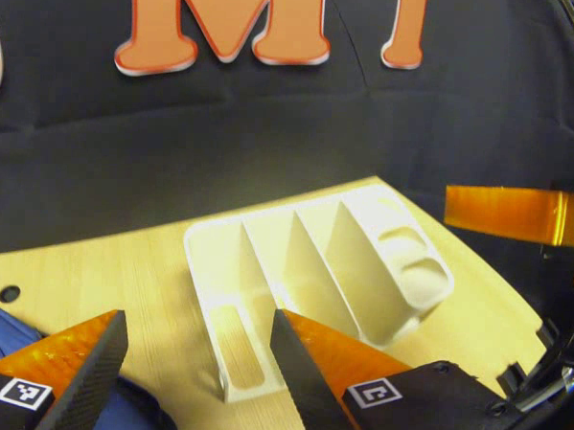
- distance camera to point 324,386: 0.089 m
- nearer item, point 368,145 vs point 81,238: Point 81,238
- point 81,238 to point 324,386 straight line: 0.580 m
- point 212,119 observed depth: 0.430 m
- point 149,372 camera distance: 0.336 m
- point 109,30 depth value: 0.259 m
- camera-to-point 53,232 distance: 0.456 m
